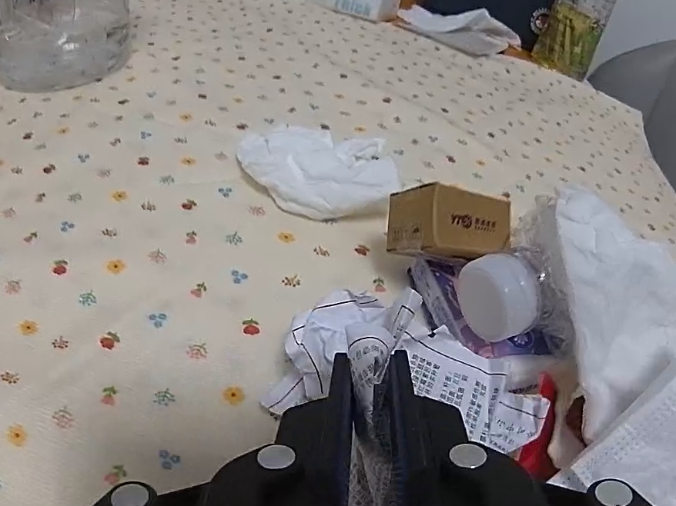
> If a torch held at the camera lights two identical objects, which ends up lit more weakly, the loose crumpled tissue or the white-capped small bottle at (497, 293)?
The loose crumpled tissue
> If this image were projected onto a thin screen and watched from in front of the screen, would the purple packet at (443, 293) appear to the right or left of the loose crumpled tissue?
Right
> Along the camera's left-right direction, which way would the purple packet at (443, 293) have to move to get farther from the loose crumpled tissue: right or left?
Right
